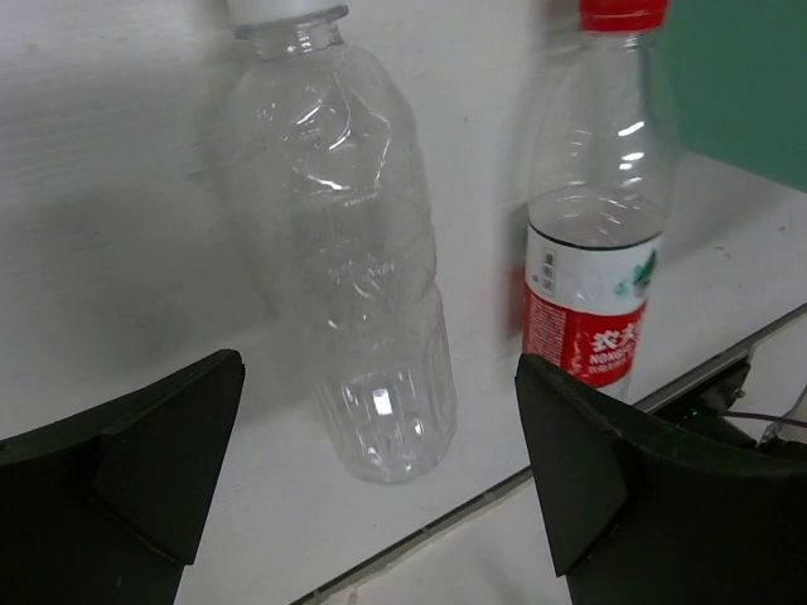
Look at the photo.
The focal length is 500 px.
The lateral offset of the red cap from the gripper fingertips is 9 cm to the right.
